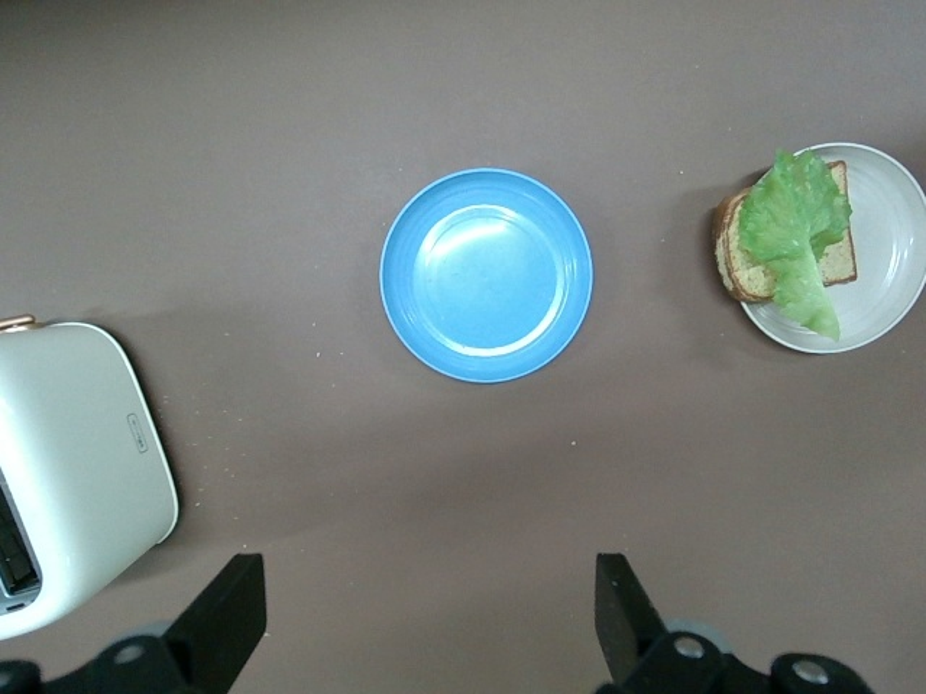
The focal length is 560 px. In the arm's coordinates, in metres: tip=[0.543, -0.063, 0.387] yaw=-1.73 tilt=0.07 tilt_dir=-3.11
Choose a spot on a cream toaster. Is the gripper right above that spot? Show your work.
Cream toaster: pixel (88, 499)
Spot straight below the gripper: (451, 357)
Error right in the image: about -0.282 m
Error up in the image: about -0.086 m
Image right, in the arm's axes = (cos(yaw), sin(yaw)) = (cos(-1.73), sin(-1.73)) = (-0.159, -0.987)
Image up, in the arm's axes = (-sin(yaw), cos(yaw)) = (0.987, -0.159)
Move = error right * image right + error up * image up = -0.282 * (-0.159, -0.987) + (-0.086) * (0.987, -0.159) = (-0.040, 0.292) m
New position = tip + move = (0.543, -0.063) + (-0.040, 0.292) = (0.503, 0.229) m
Length of the move = sqrt((-0.040)^2 + 0.292^2) = 0.295 m
Lined up (within 0.02 m)? 0.295 >= 0.02, so no
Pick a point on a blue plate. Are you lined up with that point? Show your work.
Blue plate: pixel (486, 256)
Spot straight below the gripper: (451, 357)
Error right in the image: about 0.036 m
Error up in the image: about 0.094 m
Image right, in the arm's axes = (cos(yaw), sin(yaw)) = (cos(-1.73), sin(-1.73)) = (-0.159, -0.987)
Image up, in the arm's axes = (-sin(yaw), cos(yaw)) = (0.987, -0.159)
Move = error right * image right + error up * image up = 0.036 * (-0.159, -0.987) + 0.094 * (0.987, -0.159) = (0.087, -0.050) m
New position = tip + move = (0.543, -0.063) + (0.087, -0.050) = (0.630, -0.113) m
Length of the move = sqrt(0.087^2 + (-0.050)^2) = 0.100 m
Lined up (within 0.02 m)? 0.100 >= 0.02, so no
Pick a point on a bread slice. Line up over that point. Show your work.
Bread slice: pixel (747, 281)
Spot straight below the gripper: (451, 357)
Error right in the image: about 0.269 m
Error up in the image: about 0.066 m
Image right, in the arm's axes = (cos(yaw), sin(yaw)) = (cos(-1.73), sin(-1.73)) = (-0.159, -0.987)
Image up, in the arm's axes = (-sin(yaw), cos(yaw)) = (0.987, -0.159)
Move = error right * image right + error up * image up = 0.269 * (-0.159, -0.987) + 0.066 * (0.987, -0.159) = (0.022, -0.276) m
New position = tip + move = (0.543, -0.063) + (0.022, -0.276) = (0.565, -0.339) m
Length of the move = sqrt(0.022^2 + (-0.276)^2) = 0.277 m
Already lined up (within 0.02 m)? 0.277 >= 0.02, so no
